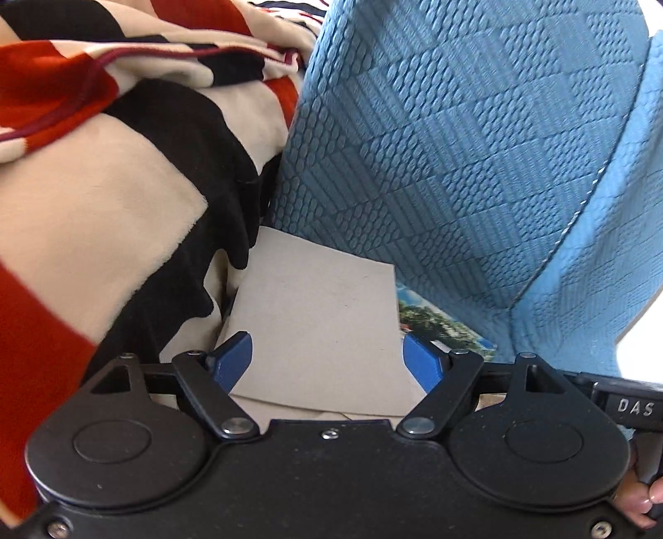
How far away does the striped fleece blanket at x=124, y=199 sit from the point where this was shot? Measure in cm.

The depth is 13.7 centimeters.

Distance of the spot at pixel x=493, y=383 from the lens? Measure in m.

0.084 meters, roughly.

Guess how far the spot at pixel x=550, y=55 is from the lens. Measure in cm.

Close to 20.8 centimeters.

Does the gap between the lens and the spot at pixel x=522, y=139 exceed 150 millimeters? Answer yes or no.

Yes.

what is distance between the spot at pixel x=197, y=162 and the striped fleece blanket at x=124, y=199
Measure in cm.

Best guess: 6.4 centimeters.

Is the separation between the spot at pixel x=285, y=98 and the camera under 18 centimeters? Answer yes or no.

No.

